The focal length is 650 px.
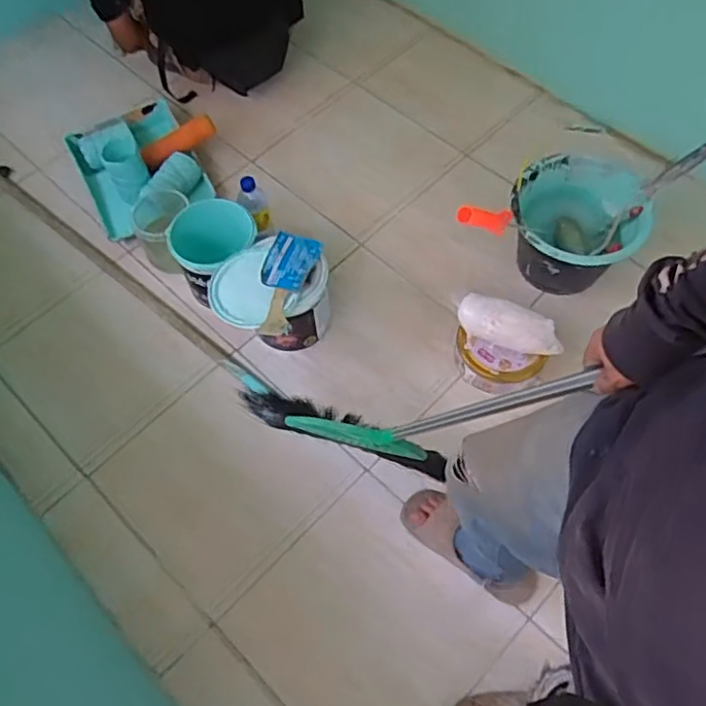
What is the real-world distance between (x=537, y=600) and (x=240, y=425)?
664mm

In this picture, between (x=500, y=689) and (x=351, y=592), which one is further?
(x=351, y=592)

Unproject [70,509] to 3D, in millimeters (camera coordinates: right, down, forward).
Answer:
(-557, 309, 1288)

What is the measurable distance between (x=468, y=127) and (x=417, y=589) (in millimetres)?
1162

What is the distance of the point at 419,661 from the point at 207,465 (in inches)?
21.69

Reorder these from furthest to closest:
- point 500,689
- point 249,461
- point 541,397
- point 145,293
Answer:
point 145,293, point 249,461, point 500,689, point 541,397

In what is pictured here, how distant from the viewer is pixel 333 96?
179.3 centimetres

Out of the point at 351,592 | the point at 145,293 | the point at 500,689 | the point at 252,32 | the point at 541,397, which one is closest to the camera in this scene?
the point at 541,397

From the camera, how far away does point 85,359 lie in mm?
1455

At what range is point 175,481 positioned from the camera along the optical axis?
1.319 metres

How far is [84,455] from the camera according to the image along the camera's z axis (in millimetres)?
1348

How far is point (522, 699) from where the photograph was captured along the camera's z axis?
1.078 m

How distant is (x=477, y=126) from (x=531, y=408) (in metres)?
1.211

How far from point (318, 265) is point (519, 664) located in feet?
2.646

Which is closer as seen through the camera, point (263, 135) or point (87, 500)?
point (87, 500)

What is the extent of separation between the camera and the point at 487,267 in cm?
148.8

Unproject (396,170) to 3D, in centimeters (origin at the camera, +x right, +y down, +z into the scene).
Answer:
(11.3, -47.2, 168.9)

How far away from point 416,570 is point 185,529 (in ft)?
1.482

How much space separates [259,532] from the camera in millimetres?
1270

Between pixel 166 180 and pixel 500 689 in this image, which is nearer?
pixel 500 689

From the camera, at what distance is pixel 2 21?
1.920 m

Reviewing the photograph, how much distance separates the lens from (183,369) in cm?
141.3

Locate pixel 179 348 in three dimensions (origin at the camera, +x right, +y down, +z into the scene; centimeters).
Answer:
(-38.1, -1.0, 143.7)
